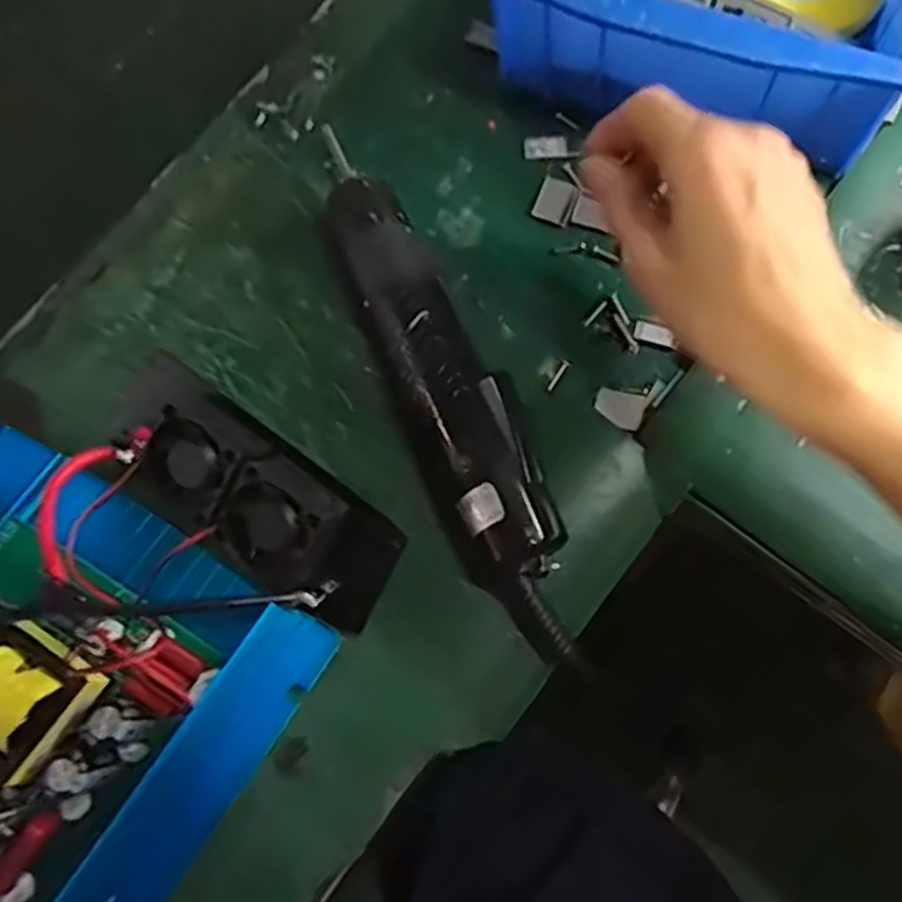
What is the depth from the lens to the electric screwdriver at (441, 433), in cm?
33.7
